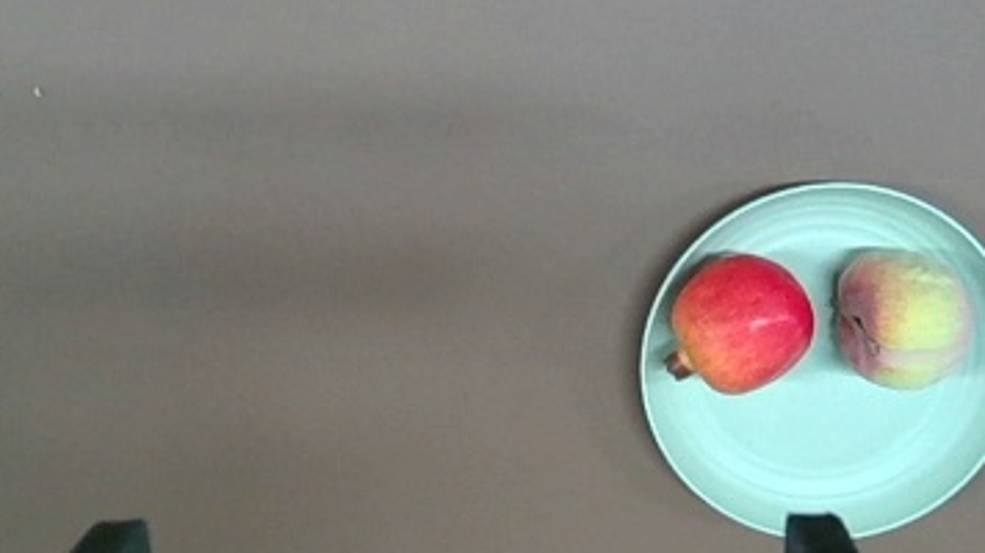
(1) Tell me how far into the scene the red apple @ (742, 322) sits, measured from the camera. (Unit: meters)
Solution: Close to 0.558 meters.
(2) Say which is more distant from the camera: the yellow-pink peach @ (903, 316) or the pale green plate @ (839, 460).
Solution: That would be the pale green plate.
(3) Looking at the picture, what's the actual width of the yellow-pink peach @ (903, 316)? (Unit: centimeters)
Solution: roughly 7.5 centimeters
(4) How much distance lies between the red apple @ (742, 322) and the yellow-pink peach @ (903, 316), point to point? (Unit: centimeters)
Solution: Just about 8.8 centimeters.
